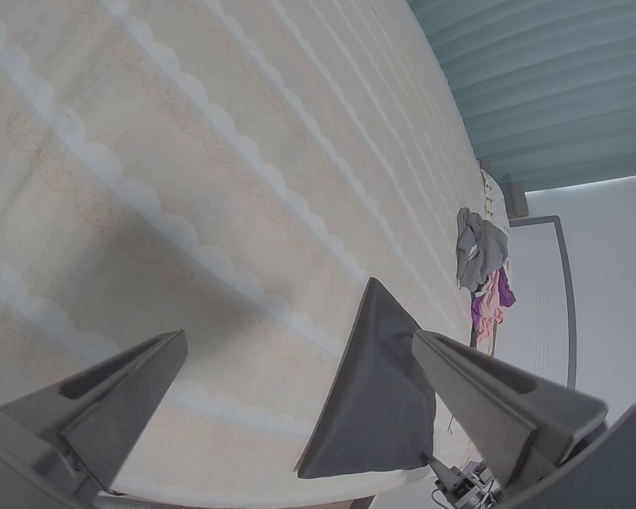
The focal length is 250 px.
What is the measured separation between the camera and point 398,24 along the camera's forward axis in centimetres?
48.5

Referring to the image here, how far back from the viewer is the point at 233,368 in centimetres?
15.1

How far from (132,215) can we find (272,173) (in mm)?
103

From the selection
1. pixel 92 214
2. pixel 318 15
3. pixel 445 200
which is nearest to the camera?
pixel 92 214

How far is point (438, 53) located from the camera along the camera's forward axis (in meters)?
1.042

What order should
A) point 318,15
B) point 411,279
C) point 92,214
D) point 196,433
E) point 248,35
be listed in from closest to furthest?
1. point 92,214
2. point 196,433
3. point 248,35
4. point 318,15
5. point 411,279

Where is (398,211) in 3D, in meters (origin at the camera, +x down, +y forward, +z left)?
(-0.058, 0.333, -0.113)

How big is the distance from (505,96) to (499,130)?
9.46 inches

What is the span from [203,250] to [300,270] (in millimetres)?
80

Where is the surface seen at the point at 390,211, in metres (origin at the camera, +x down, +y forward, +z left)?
(-0.055, 0.314, -0.095)

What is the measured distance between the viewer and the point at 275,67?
177 millimetres

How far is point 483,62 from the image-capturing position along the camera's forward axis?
97.5cm

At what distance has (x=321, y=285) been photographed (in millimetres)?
213

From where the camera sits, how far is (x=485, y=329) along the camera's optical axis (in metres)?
0.761

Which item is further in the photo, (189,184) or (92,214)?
(189,184)

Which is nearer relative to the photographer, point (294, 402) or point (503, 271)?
point (294, 402)

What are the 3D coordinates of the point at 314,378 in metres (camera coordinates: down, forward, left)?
(0.107, 0.206, 0.002)

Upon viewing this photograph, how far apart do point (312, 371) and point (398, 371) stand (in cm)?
14.5

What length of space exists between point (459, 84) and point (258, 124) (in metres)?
1.598

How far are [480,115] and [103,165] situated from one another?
182.1 cm

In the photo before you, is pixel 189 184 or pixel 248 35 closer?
pixel 189 184

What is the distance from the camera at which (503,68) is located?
94.9cm

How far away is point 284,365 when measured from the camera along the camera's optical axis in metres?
0.183
